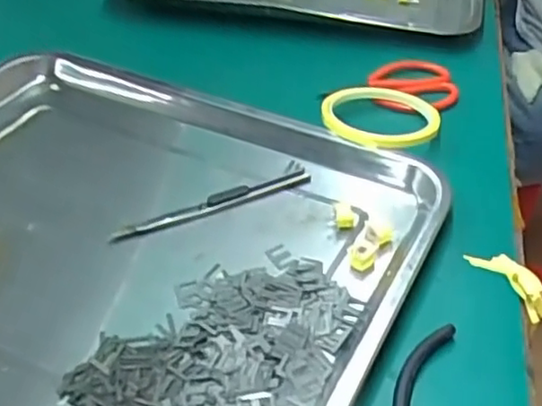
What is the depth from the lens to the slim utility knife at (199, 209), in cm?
44.8
